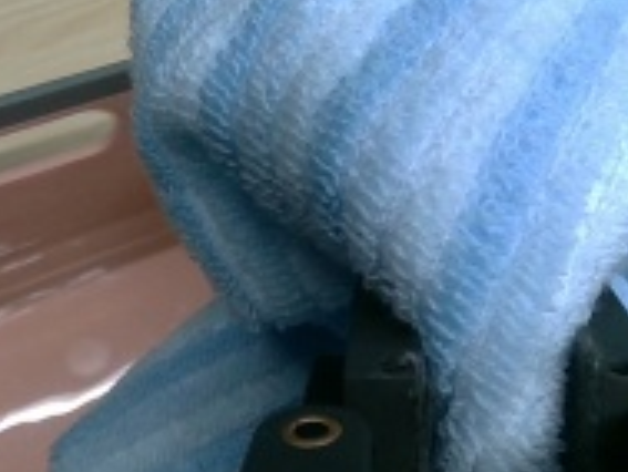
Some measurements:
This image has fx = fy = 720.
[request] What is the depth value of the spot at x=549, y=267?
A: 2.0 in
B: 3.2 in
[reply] B: 3.2 in
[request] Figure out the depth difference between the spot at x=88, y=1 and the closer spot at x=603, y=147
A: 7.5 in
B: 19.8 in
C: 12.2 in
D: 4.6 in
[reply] C: 12.2 in
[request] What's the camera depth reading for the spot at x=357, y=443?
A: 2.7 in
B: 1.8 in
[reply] A: 2.7 in
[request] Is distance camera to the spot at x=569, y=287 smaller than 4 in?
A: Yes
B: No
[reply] A: Yes
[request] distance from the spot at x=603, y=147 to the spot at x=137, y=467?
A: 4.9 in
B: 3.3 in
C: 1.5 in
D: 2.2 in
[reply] B: 3.3 in
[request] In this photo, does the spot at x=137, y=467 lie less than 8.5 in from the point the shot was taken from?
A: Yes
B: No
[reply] A: Yes
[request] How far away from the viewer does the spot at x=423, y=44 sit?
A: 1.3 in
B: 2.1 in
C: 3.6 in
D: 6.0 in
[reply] C: 3.6 in
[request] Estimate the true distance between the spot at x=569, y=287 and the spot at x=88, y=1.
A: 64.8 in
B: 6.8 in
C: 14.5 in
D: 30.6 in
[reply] C: 14.5 in
